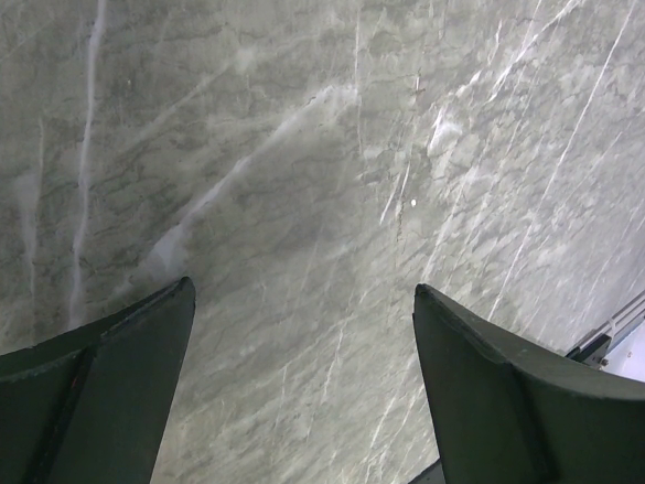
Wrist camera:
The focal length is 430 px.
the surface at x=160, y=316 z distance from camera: 12.1 centimeters
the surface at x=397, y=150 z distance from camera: 19.2 centimeters
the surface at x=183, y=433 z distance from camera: 17.8 centimeters
